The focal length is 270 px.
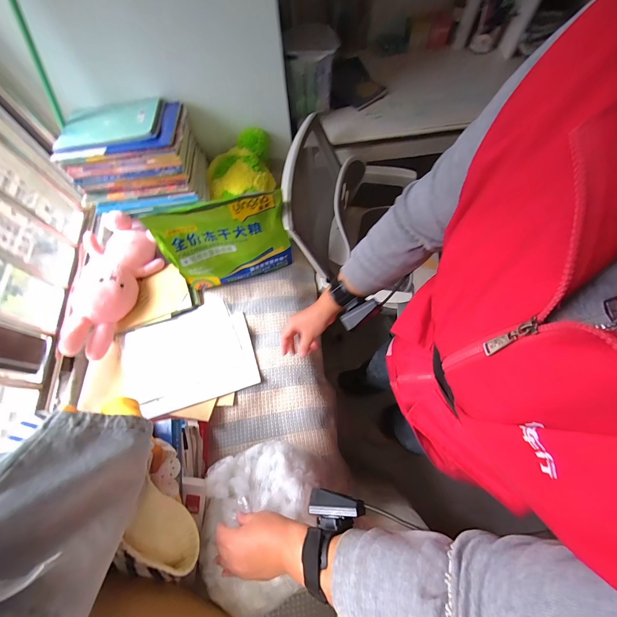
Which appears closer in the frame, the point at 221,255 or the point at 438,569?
the point at 438,569

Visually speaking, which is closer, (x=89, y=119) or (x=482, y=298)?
(x=482, y=298)

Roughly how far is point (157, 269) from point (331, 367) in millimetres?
907

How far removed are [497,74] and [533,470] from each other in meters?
1.497

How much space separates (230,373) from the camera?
0.693 metres

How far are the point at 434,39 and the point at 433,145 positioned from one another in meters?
0.453

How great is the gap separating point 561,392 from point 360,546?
25.8cm

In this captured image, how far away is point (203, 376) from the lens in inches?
27.47

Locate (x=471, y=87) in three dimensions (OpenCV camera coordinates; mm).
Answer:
(642, -871, 1083)

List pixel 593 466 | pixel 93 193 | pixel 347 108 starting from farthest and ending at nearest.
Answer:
1. pixel 347 108
2. pixel 93 193
3. pixel 593 466

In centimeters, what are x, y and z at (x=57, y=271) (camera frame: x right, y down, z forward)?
(-67.9, -9.9, 74.2)

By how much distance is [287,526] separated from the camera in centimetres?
36.2

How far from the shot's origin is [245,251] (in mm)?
721

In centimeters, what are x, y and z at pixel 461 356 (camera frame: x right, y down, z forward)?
(13.5, 4.3, 24.3)

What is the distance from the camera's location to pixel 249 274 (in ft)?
2.598

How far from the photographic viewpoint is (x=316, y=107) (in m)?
0.942

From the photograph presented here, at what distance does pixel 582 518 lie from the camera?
0.161m

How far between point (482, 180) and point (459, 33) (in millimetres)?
1324

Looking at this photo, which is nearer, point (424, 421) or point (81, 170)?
point (424, 421)

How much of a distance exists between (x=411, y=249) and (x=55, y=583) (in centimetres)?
55.6

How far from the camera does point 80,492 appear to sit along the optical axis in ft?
1.119

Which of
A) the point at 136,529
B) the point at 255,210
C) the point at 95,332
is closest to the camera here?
the point at 136,529

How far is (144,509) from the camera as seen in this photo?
16.10 inches
